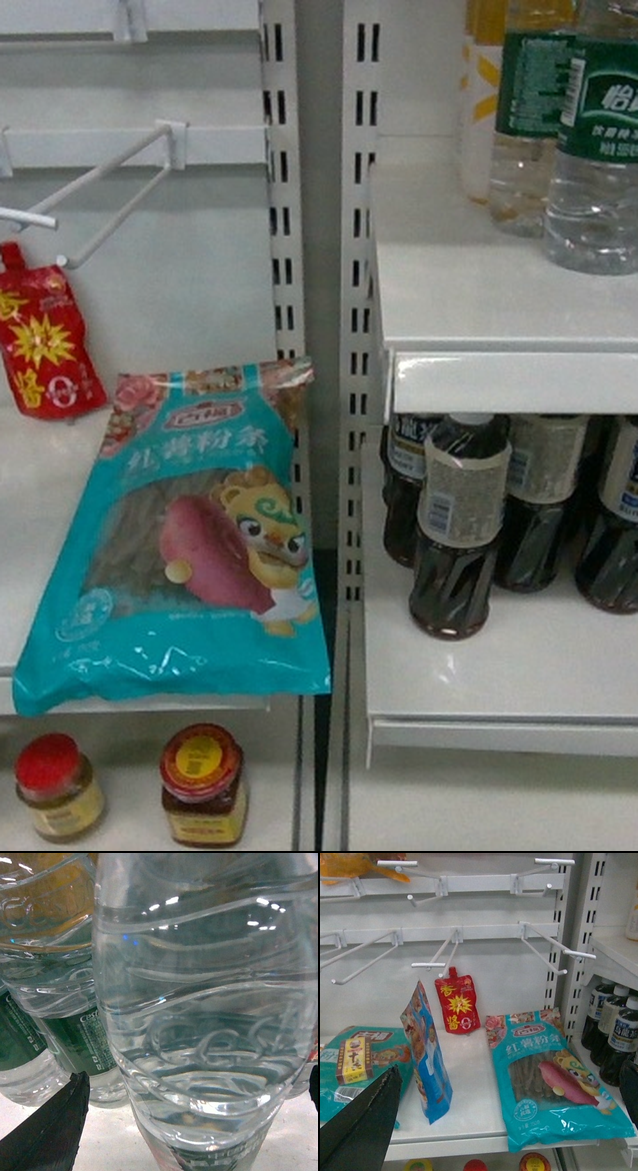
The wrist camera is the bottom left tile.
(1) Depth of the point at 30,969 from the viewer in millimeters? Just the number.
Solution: 120
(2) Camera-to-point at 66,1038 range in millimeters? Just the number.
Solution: 147
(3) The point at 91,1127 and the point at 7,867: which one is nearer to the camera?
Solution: point at 7,867
